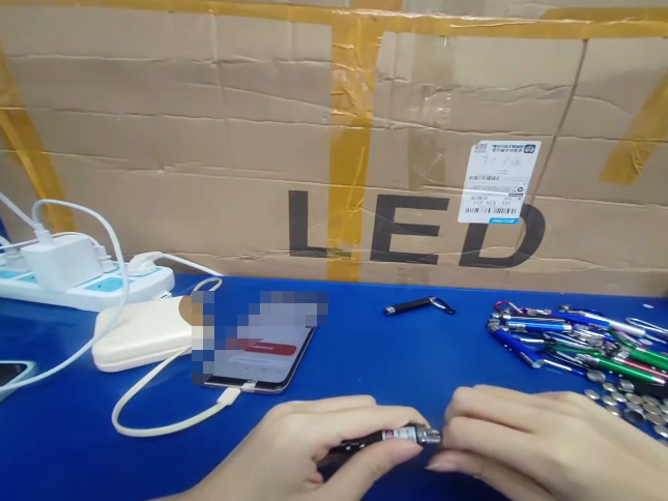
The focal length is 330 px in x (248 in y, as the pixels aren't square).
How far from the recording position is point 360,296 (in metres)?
0.430

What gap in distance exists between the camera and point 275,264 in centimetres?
46.6

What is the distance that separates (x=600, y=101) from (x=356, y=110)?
0.255m

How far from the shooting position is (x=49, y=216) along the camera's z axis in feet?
1.508

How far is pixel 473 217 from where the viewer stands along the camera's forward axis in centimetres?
39.9

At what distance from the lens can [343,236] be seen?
0.434 meters

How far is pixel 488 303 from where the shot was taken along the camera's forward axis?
1.314 ft

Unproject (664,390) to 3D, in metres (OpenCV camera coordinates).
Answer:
(0.268, 0.150, 0.249)

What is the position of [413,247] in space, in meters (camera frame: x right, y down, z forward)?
(0.107, -0.007, 0.430)

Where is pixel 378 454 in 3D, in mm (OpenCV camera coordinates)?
(22, 126, 156)

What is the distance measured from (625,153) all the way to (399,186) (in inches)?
10.12

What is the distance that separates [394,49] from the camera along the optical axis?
1.039ft

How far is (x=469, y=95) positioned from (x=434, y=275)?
28.8cm

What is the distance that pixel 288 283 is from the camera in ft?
1.506

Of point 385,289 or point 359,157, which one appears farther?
point 385,289

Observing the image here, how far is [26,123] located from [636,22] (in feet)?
2.118

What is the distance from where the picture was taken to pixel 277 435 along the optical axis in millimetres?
150

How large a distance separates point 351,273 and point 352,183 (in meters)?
0.164

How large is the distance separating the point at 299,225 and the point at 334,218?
1.97 inches

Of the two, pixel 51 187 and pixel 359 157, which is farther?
pixel 51 187
